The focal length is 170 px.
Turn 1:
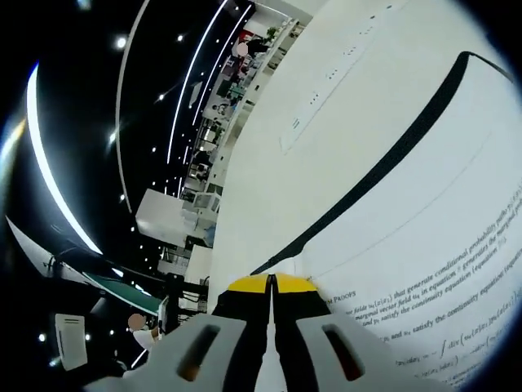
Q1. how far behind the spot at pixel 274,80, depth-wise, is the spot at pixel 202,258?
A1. approximately 1.147 meters

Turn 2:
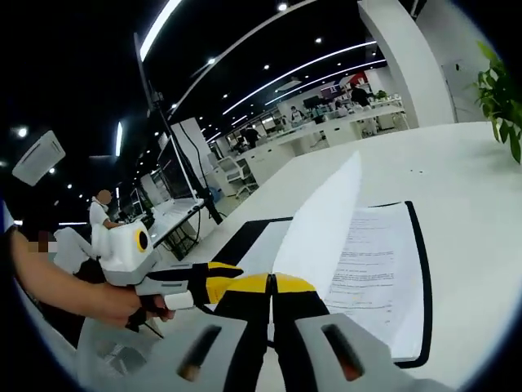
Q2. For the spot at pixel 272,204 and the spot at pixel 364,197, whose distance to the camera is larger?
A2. the spot at pixel 272,204

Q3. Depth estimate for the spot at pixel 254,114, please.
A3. approximately 5.479 meters

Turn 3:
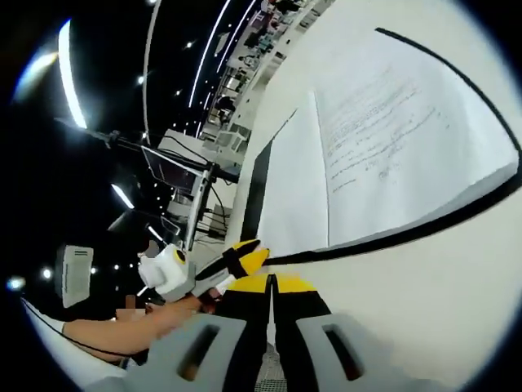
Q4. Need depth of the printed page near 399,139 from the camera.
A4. approximately 0.107 meters

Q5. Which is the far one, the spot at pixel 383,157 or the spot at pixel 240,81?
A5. the spot at pixel 240,81

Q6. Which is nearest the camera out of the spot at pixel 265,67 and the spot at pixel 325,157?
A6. the spot at pixel 325,157

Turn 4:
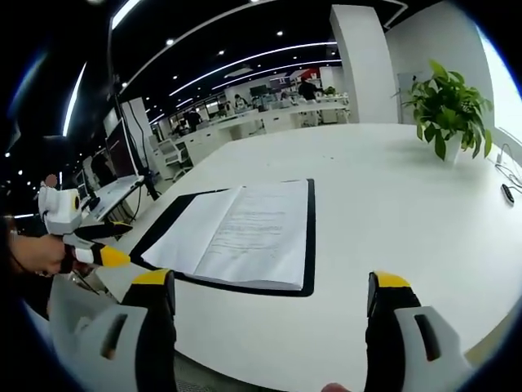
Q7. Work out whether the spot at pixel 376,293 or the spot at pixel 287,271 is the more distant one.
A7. the spot at pixel 287,271

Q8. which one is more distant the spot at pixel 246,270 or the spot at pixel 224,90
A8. the spot at pixel 224,90

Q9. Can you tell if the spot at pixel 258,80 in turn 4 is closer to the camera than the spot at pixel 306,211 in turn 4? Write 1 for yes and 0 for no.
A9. 0

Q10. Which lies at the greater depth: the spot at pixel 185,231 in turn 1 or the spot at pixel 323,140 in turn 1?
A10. the spot at pixel 185,231 in turn 1

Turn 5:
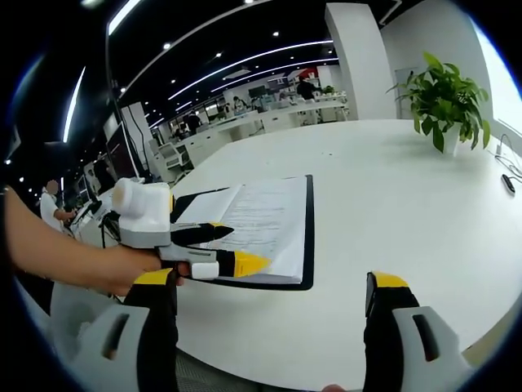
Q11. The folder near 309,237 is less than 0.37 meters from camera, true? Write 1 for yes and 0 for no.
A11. 1

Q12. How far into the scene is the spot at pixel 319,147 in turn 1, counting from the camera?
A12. approximately 0.151 meters

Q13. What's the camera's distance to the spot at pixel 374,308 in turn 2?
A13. approximately 0.150 meters

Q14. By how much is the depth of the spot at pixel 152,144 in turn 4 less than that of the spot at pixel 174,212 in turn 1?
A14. 0.907 meters

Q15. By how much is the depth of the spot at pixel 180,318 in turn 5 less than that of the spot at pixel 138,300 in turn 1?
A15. 0.087 meters

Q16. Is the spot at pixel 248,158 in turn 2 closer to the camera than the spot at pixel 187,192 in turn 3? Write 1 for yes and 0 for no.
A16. 0

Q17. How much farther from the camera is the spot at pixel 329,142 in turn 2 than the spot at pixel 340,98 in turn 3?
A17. 2.015 meters

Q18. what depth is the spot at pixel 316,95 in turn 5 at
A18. approximately 4.212 meters

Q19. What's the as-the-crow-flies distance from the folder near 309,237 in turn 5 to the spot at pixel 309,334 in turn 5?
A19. approximately 0.159 meters

